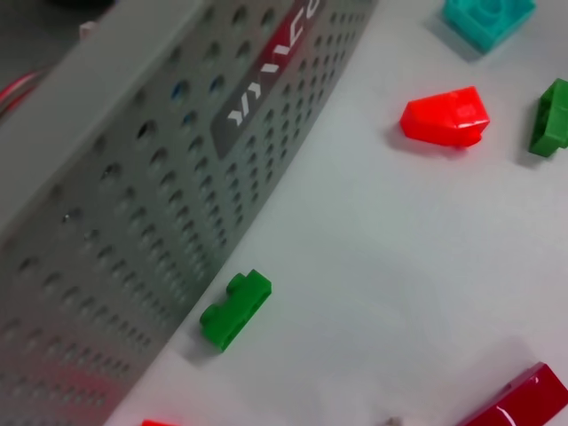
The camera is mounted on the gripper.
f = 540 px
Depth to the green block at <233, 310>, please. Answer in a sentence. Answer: As far as I can tell, the green block at <233, 310> is 207 millimetres from the camera.
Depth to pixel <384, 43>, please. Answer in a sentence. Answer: As far as I can tell, pixel <384, 43> is 267 millimetres from the camera.
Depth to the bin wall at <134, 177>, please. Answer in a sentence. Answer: As far as I can tell, the bin wall at <134, 177> is 102 millimetres from the camera.
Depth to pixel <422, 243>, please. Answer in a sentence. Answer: As far as I can tell, pixel <422, 243> is 231 millimetres from the camera.
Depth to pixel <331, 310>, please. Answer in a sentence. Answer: As far as I can tell, pixel <331, 310> is 220 millimetres from the camera.
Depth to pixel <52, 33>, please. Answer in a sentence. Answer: As far as I can tell, pixel <52, 33> is 261 millimetres from the camera.
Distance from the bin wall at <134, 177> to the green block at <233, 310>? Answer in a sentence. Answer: The Euclidean distance from the green block at <233, 310> to the bin wall at <134, 177> measures 114 millimetres.
